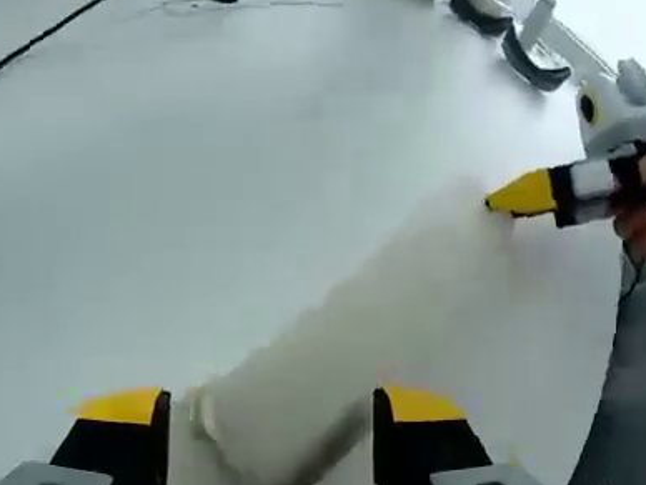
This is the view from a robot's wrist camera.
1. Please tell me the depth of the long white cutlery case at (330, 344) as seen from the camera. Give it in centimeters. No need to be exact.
Roughly 16 cm from the viewpoint.
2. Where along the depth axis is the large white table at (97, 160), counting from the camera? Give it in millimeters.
Approximately 182 mm.
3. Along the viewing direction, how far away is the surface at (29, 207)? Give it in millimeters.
It's about 150 mm away.
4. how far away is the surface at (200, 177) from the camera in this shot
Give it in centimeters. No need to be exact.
Maybe 20 cm.
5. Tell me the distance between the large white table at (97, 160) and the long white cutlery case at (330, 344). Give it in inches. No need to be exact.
Around 7 in.
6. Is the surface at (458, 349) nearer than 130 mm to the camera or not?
no
